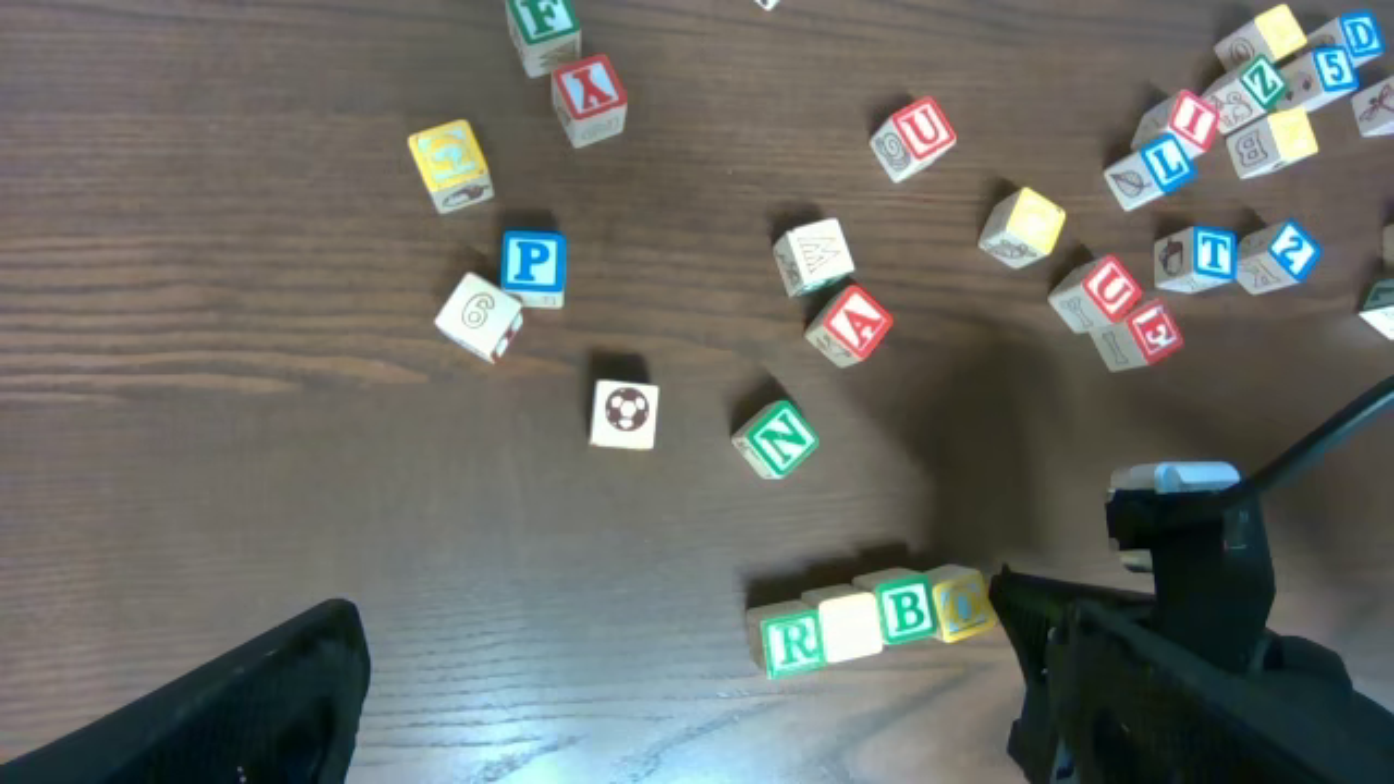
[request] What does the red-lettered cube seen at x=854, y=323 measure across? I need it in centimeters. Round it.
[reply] 4cm.
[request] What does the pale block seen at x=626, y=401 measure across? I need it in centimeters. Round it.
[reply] 3cm.
